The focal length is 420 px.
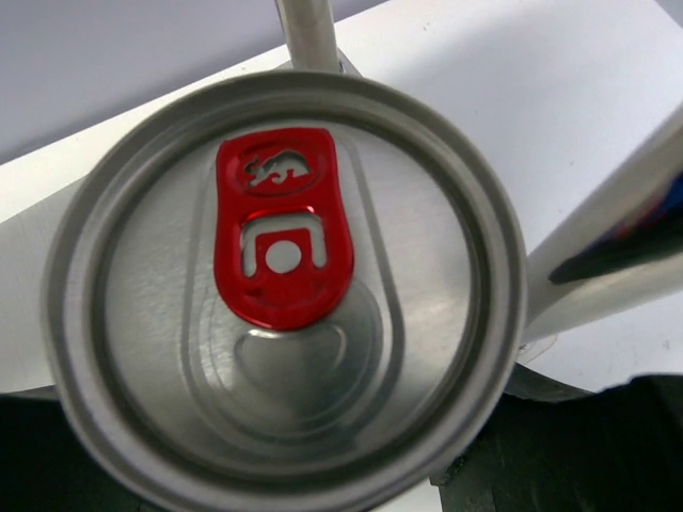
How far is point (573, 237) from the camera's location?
9.2cm

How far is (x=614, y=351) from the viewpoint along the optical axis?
0.768ft

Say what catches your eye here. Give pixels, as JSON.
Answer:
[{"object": "slim can", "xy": [283, 288]}]

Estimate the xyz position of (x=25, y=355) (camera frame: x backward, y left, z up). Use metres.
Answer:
(-0.192, 0.151, -0.047)

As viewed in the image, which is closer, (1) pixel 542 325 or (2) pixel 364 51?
(1) pixel 542 325

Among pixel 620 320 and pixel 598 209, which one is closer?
pixel 598 209

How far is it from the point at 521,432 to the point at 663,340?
264 mm

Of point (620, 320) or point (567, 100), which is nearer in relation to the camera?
point (620, 320)

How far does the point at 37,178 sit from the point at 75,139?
0.126ft

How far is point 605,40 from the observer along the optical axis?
30.5 centimetres

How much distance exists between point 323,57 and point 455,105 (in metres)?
0.12

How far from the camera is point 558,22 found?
0.31 meters

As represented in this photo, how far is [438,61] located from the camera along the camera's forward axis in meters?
0.31

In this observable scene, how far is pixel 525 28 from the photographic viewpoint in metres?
0.31

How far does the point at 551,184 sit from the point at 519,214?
3.2cm

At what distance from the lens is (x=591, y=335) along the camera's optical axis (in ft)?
0.78

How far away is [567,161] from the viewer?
0.27 metres

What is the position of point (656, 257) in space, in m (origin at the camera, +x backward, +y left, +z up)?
(-0.076, -0.056, -0.001)
